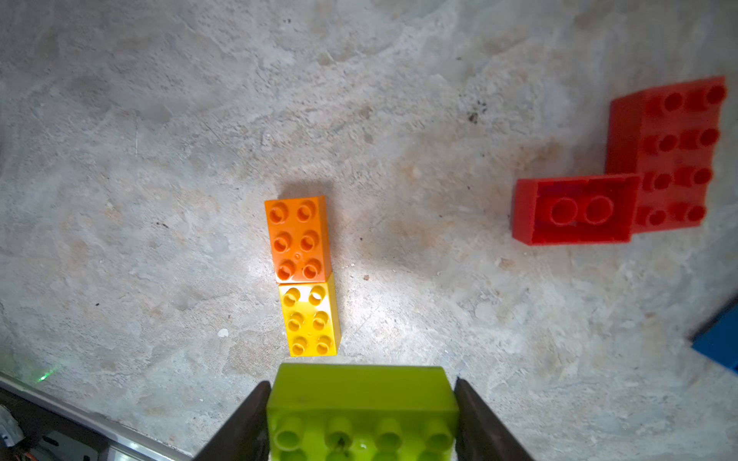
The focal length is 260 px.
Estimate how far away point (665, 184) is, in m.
0.125
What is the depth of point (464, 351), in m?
0.180
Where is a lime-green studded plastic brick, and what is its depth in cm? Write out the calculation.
Location: (342, 412)
Endpoints: (267, 412), (458, 412)
Apparent size = 458 - 267 = 191 px
Real size: about 5.9 cm
Depth = focal length * real size / apparent size = 260 * 5.9 / 191 = 8.0 cm
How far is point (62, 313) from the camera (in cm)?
21.0
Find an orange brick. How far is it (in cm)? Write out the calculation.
Location: (296, 216)
Endpoints: (270, 243), (328, 238)
Apparent size = sqrt((328 - 270)^2 + (243 - 238)^2) = 58 px
Real size: about 3.4 cm
Depth = focal length * real size / apparent size = 260 * 3.4 / 58 = 15.2 cm
